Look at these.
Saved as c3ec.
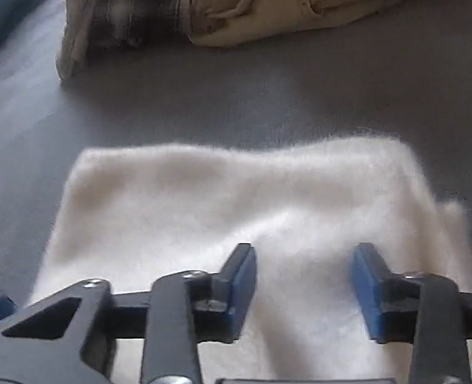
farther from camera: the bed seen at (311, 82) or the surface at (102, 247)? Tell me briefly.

The bed seen at (311, 82), I'd say.

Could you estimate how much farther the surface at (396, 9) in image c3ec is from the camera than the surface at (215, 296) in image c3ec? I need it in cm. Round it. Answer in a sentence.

I'd say 21 centimetres.

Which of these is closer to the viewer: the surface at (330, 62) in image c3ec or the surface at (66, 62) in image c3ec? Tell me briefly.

Going with the surface at (330, 62) in image c3ec.

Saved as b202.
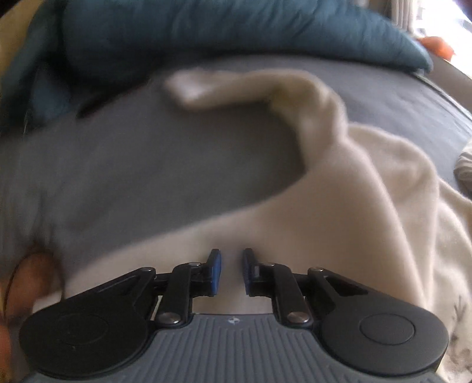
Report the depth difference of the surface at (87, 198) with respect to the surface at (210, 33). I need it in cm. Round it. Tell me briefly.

-16 centimetres.

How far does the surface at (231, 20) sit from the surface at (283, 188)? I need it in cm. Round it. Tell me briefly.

~40 centimetres

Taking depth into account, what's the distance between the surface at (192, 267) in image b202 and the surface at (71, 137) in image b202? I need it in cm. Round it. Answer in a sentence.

The distance is about 35 centimetres.

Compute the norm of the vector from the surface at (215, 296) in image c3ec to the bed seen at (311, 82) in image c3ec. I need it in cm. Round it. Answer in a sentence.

I'd say 23 centimetres.

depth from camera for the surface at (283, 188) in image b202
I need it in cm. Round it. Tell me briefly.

Close to 20 centimetres.

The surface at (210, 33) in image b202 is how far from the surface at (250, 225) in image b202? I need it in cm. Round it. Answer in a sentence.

The distance is about 43 centimetres.

